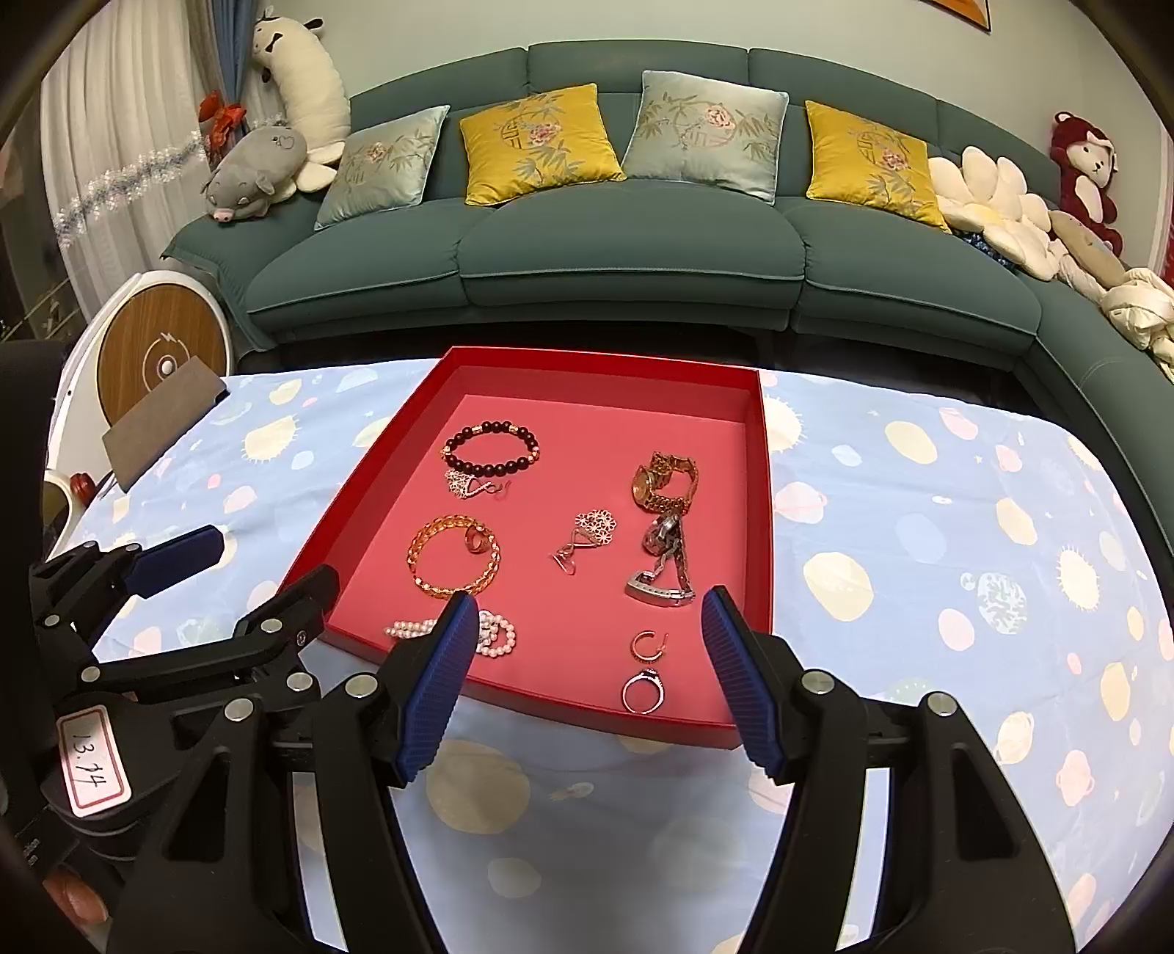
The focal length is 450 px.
Prompt: Does the gold watch @ x=650, y=478 measure wider than 2 cm across?
Response: Yes.

Prompt: Of the blue spotted cloth @ x=960, y=548 and the red tray @ x=596, y=412, which one is farther from the camera?
Response: red tray

